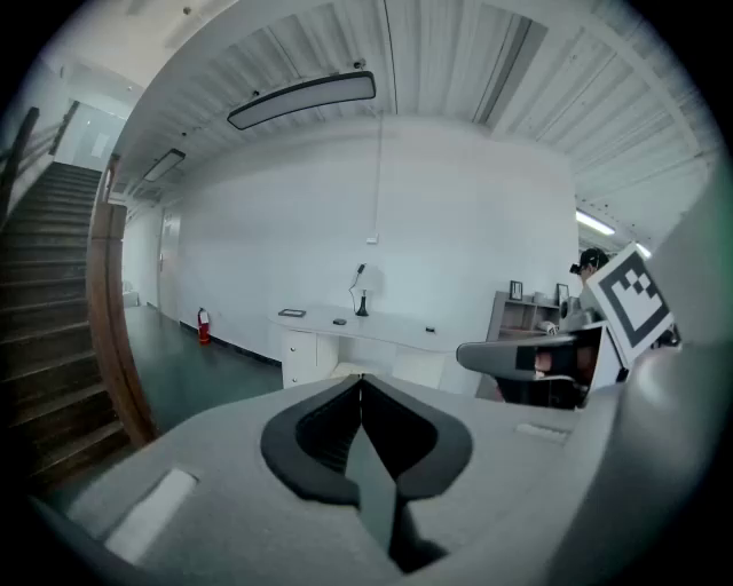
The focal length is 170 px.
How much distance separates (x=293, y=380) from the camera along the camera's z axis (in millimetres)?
1003

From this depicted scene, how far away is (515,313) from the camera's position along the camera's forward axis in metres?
1.175

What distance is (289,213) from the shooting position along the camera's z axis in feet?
4.863

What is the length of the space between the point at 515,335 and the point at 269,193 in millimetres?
2618

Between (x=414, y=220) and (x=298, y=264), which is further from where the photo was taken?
(x=298, y=264)

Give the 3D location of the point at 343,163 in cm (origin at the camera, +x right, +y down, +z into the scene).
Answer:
(-19.1, -115.5, 135.4)

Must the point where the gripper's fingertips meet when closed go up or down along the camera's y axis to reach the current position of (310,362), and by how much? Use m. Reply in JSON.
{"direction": "down", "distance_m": 0.387}

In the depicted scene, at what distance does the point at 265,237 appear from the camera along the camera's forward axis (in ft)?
5.084

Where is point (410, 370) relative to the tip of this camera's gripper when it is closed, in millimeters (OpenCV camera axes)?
(256, 402, 809)

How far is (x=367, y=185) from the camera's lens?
1331mm

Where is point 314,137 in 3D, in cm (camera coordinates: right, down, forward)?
(-50.6, -155.5, 138.6)

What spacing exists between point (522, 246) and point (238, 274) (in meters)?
2.746

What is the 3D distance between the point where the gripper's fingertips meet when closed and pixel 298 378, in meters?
1.106

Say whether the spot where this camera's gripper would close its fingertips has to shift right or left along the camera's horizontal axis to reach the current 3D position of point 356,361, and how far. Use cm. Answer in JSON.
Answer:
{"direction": "left", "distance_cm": 7.4}

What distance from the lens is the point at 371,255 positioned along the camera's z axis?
1369 mm

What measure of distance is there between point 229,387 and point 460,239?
232.6cm

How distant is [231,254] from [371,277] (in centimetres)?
164.6

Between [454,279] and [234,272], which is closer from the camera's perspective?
[454,279]

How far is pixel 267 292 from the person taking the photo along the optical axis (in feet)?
5.199

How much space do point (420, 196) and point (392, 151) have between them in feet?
1.645

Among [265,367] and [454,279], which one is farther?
[265,367]

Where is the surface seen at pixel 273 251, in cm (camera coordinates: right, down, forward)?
(-87.7, -38.0, 153.9)

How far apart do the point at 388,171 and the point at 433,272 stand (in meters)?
0.934

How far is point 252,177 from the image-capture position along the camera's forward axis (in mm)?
1548

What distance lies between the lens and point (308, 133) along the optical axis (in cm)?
139.4
